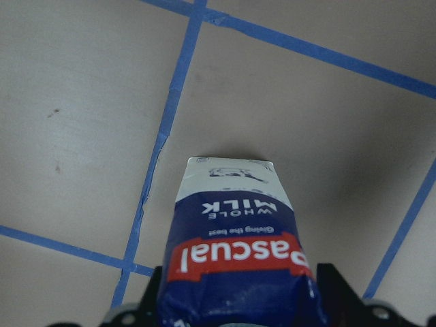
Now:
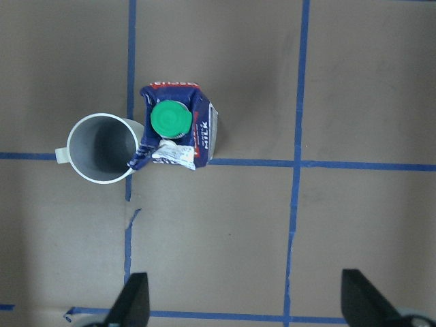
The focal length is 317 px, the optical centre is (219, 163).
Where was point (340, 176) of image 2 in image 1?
[267, 59]
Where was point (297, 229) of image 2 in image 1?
[172, 132]
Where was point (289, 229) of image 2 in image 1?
[160, 128]
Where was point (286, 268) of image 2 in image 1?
[142, 189]
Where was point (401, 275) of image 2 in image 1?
[316, 245]
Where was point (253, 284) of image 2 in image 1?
[84, 201]
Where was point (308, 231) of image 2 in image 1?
[190, 141]
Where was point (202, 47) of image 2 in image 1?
out of view
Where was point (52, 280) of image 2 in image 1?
out of view
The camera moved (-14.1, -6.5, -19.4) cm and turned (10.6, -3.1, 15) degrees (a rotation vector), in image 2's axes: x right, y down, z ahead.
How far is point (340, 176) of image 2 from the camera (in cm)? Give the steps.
Match in image 1: (267, 59)
Lens distortion: small
Corrected for the turn = (267, 59) rotated by (-10.6, 3.1, -15) degrees = (262, 109)
Parallax in x = 262 - 340 = -78 px
Pixels from centre = 262 - 219 = 43 px
Depth = (focal length × move right - pixels from centre × move ahead) / parallax = (317 × (-14.1) - 43 × (-19.4)) / (-78) = (-4469.7 - (-834.2)) / (-78) = -3635.5 / (-78) = 46.6 cm
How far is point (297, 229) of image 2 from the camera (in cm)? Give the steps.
Match in image 1: (172, 132)
Lens distortion: small
Corrected for the turn = (172, 132) rotated by (-10.6, 3.1, -15) degrees = (190, 201)
Parallax in x = 190 - 297 = -107 px
Pixels from centre = 190 - 219 = -29 px
Depth = (focal length × move right - pixels from centre × move ahead) / parallax = (317 × (-14.1) - (-29) × (-19.4)) / (-107) = (-4469.7 - 562.6) / (-107) = -5032.3 / (-107) = 47.0 cm
